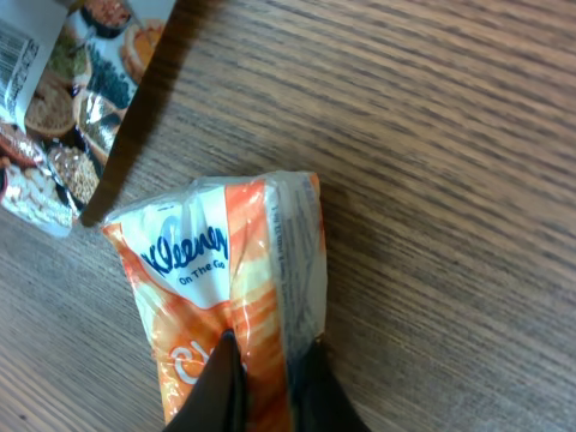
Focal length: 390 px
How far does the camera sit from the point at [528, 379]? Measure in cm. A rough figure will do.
Roughly 9 centimetres.
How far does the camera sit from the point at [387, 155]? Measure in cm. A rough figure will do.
Roughly 9 centimetres.
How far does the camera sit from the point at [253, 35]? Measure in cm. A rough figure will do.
Roughly 9 centimetres.
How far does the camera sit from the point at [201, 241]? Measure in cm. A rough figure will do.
Roughly 8 centimetres.
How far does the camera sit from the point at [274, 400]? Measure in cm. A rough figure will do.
Roughly 8 centimetres.
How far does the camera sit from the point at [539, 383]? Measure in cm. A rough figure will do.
Roughly 9 centimetres.
